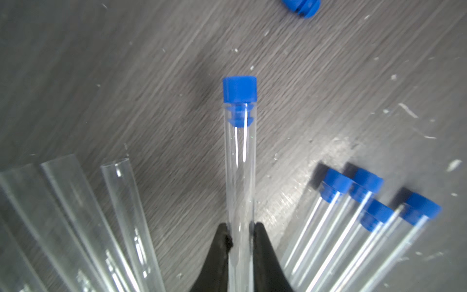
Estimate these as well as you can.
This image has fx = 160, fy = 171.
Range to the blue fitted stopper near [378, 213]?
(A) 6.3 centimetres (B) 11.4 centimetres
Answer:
(B) 11.4 centimetres
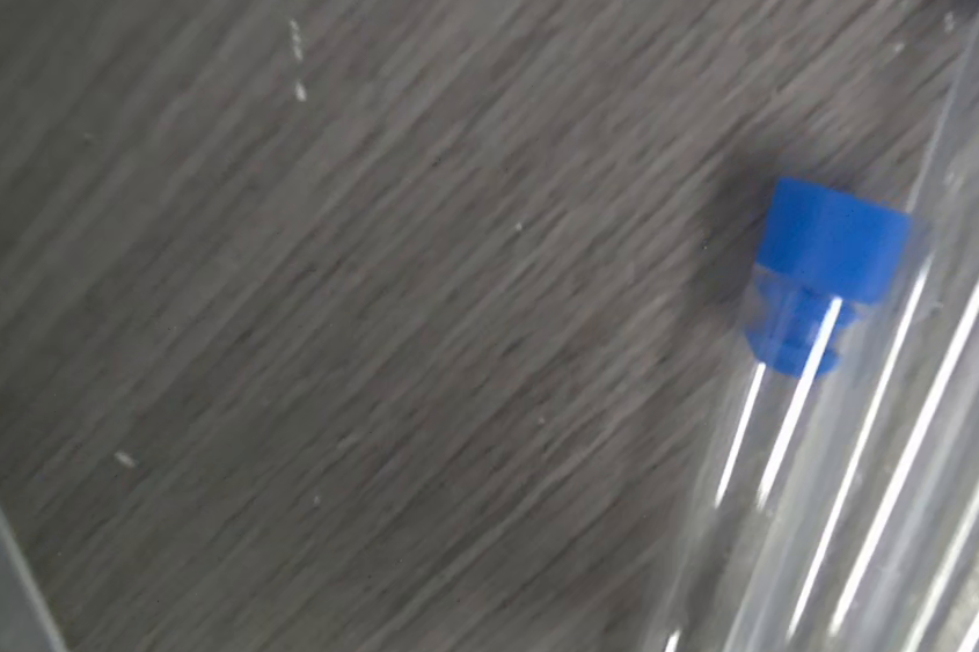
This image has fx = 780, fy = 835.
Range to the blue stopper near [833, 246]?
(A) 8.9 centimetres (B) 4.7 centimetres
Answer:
(A) 8.9 centimetres
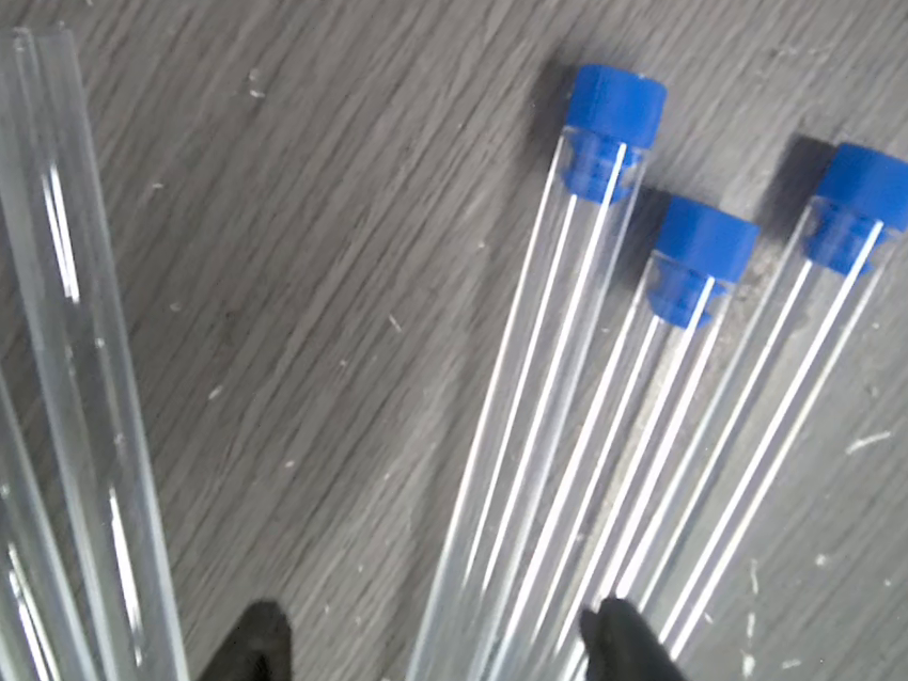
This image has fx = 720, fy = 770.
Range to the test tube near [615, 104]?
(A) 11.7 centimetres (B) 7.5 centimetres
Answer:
(A) 11.7 centimetres
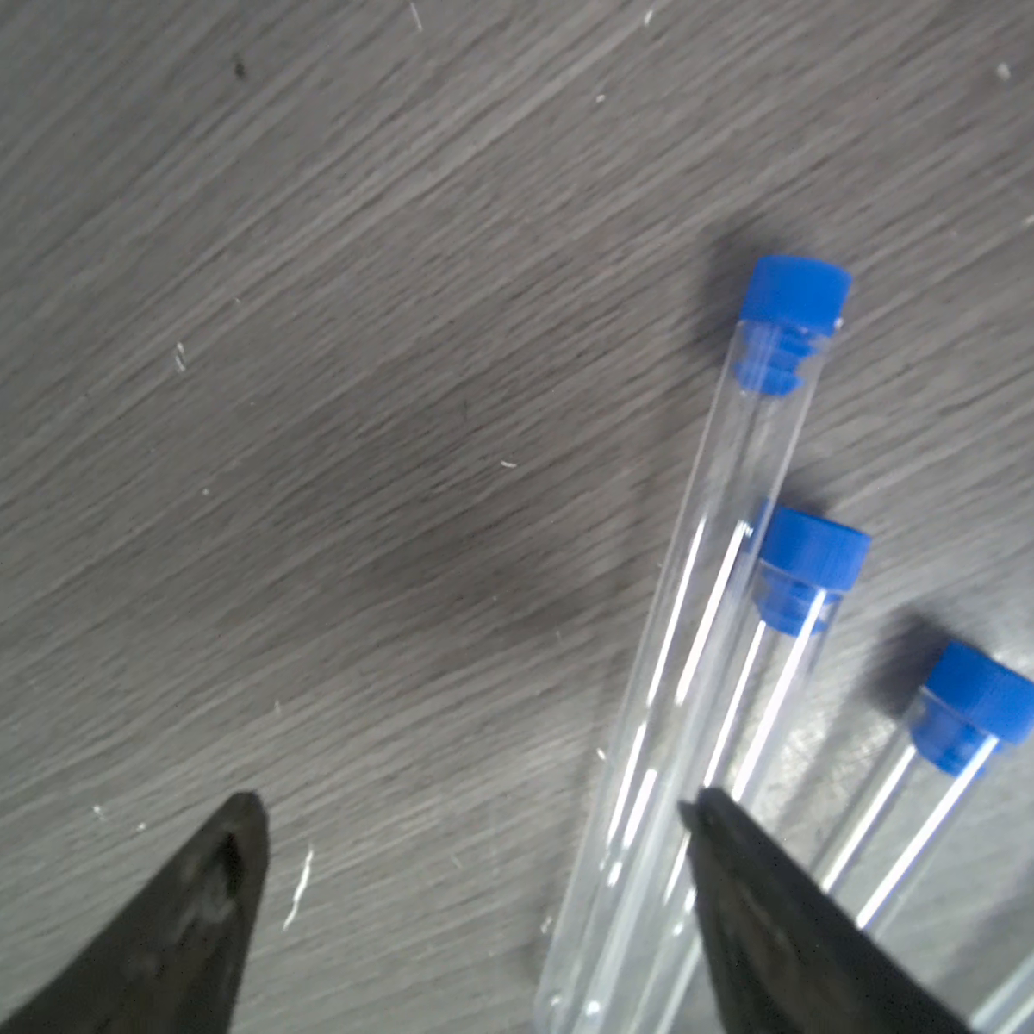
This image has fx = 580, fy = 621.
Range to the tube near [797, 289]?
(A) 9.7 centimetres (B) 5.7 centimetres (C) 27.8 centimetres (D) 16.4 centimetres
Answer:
(A) 9.7 centimetres
